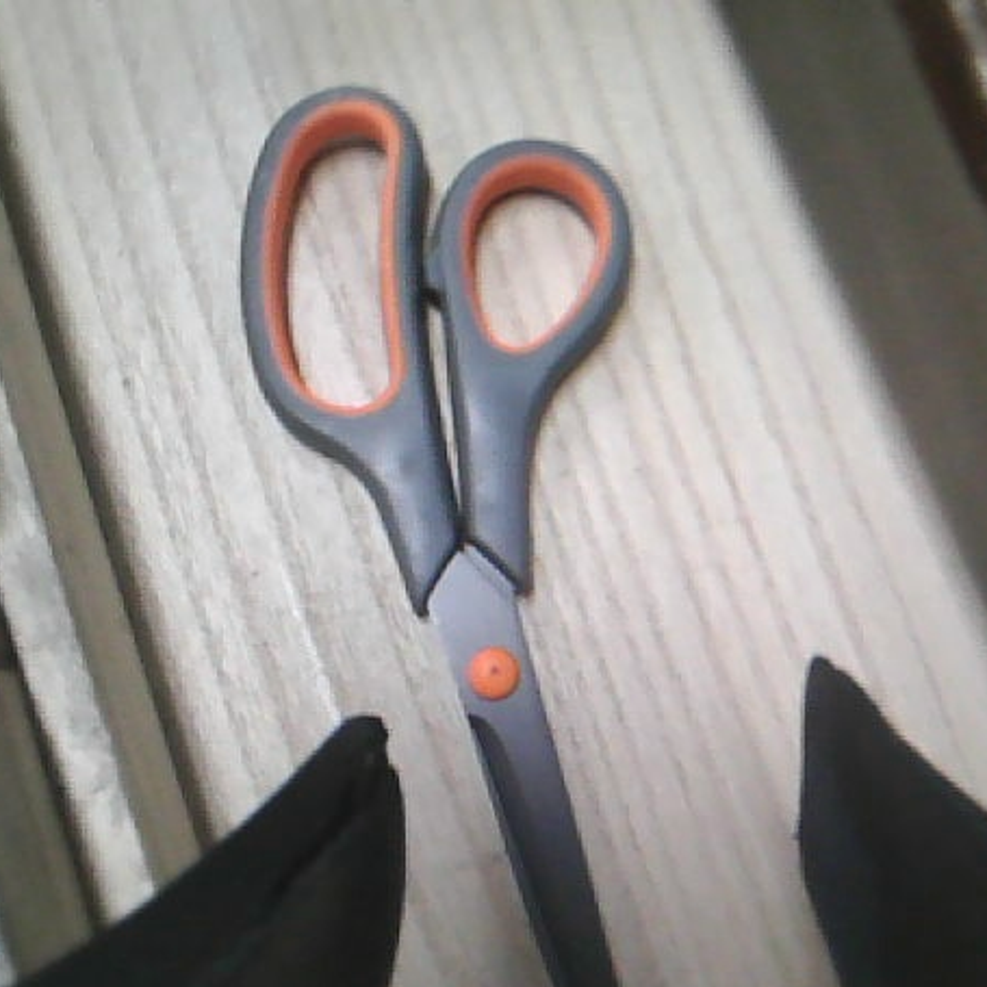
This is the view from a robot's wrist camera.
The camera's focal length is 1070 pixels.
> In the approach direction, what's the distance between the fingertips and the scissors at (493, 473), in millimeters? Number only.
93
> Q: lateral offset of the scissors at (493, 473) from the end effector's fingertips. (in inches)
0.9 to the left
